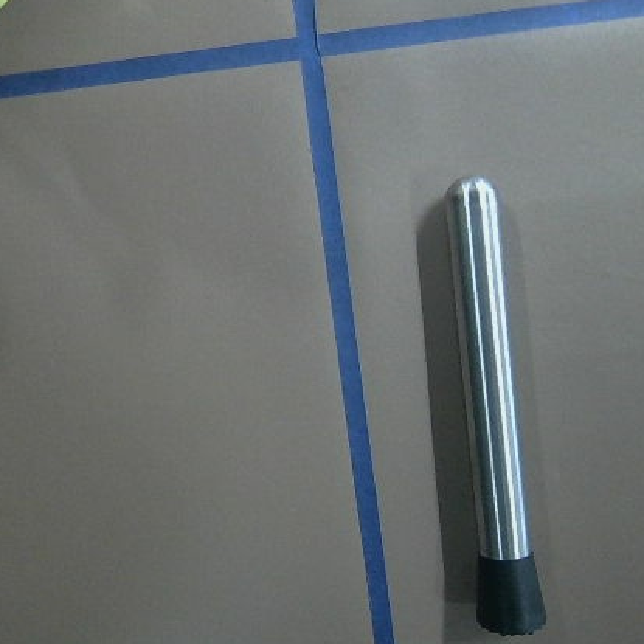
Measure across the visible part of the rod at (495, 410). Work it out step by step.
Actual size ≈ 20.8 cm
Edge pixels: (479, 178), (512, 635)
Size in pixels = sqrt((512 - 479)^2 + (635 - 178)^2) = 458 px
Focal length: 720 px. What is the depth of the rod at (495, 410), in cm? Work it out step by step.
Distance = focal length * actual size / size in pixels = 720 * 20.8 / 458 = 32.7 cm
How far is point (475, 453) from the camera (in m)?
0.332
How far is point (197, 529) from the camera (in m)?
0.347
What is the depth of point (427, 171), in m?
0.332
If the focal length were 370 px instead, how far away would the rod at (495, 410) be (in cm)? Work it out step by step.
Distance = focal length * actual size / size in pixels = 370 * 20.8 / 458 = 16.8 cm
